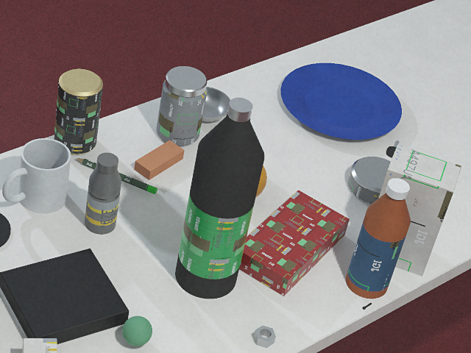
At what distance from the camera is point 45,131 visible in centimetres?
285.8

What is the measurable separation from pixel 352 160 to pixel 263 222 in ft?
0.873

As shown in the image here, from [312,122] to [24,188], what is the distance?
51.8cm

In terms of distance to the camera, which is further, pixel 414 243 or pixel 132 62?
pixel 132 62

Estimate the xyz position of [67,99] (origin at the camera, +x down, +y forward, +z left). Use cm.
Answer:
(-11.5, 182.5, 25.0)

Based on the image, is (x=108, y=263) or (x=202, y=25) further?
(x=202, y=25)

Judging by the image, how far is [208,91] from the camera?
2.038 m

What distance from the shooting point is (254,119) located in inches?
80.05

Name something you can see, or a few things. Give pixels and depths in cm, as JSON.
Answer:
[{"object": "pencil", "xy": [124, 176], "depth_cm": 185.9}, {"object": "can", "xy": [368, 178], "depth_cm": 191.0}]

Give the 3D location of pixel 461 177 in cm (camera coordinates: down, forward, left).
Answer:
(0.2, 200.5, -36.9)

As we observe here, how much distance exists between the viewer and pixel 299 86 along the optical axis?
210.7 cm

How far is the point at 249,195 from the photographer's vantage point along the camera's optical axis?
159.8cm

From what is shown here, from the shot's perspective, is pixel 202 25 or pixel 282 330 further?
pixel 202 25

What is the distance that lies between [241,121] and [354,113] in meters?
0.578

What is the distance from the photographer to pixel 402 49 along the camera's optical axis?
7.422ft

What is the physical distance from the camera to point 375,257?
1.707 meters

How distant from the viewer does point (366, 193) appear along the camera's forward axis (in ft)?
6.240

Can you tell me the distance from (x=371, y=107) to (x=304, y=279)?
448mm
